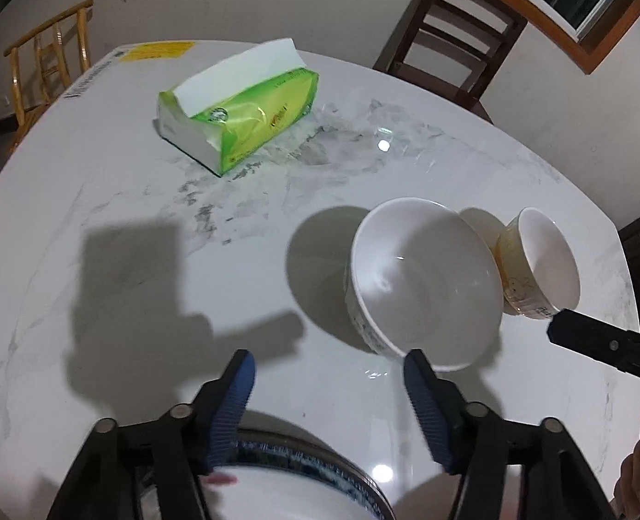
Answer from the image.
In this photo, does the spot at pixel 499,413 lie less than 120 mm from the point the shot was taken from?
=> No.
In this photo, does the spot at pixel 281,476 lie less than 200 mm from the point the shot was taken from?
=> Yes.
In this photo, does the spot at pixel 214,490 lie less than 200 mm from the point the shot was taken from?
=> Yes.
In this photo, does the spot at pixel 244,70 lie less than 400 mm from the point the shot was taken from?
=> Yes.
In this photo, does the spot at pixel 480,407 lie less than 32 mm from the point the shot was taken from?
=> No.
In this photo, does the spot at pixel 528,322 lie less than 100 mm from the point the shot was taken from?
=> No.
